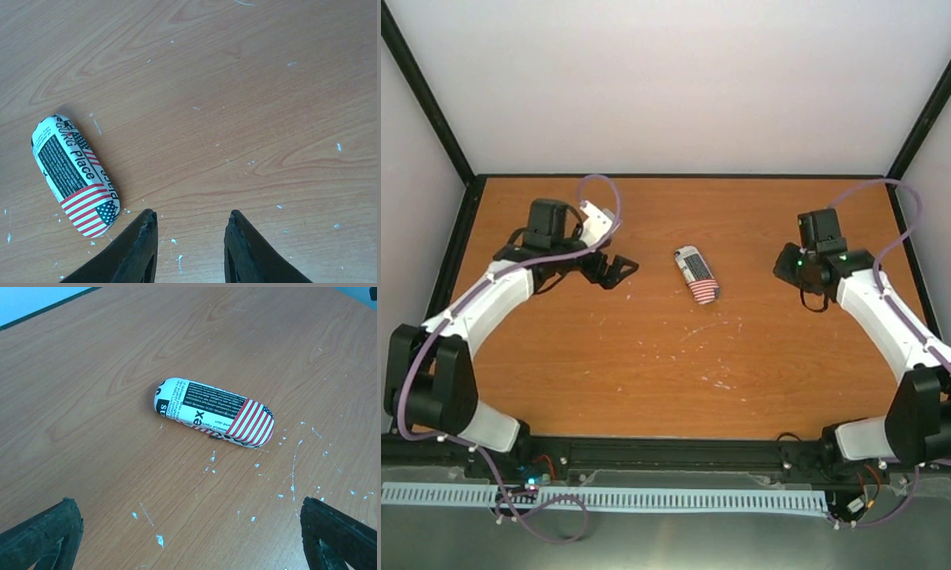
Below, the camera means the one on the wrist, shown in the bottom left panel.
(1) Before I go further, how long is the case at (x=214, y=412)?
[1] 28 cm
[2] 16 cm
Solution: [2] 16 cm
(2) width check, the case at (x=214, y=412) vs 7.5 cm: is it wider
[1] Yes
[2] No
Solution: [2] No
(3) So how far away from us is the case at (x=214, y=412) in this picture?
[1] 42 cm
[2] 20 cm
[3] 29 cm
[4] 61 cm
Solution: [3] 29 cm
